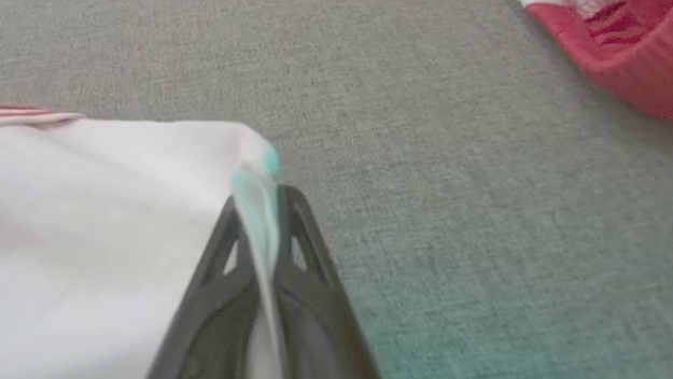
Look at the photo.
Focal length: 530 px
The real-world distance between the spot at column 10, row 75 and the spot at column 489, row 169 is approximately 6.9 in.
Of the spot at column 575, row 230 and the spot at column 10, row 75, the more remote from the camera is the spot at column 10, row 75.
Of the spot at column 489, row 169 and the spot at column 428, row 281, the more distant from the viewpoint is the spot at column 489, row 169.
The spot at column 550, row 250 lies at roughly 5.3 in from the camera.
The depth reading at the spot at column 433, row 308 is 4.9 in.
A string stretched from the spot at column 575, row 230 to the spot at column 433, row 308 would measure 1.6 in.
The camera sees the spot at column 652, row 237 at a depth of 5.4 in.
